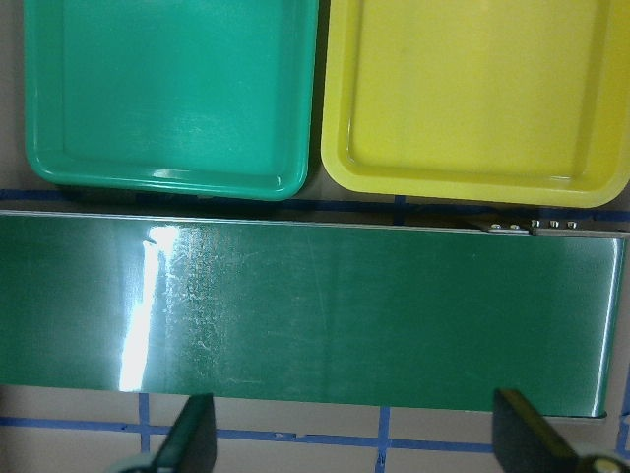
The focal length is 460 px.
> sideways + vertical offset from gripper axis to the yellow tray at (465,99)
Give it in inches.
right by 4.7; up by 6.0
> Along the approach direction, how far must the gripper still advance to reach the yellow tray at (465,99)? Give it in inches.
10.4
